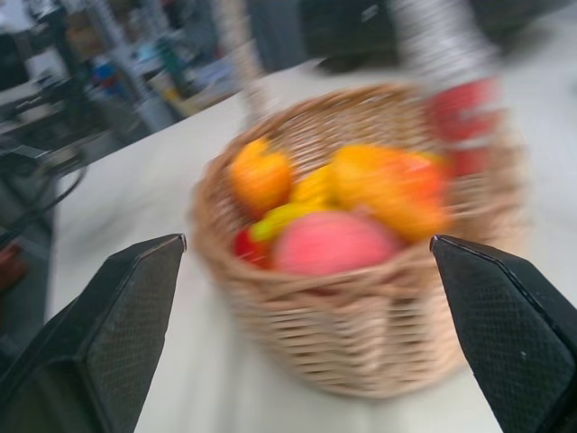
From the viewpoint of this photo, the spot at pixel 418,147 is 28.0 cm away.
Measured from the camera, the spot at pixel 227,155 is 25.6 cm away.
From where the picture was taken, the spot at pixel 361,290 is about 13.2 cm away.
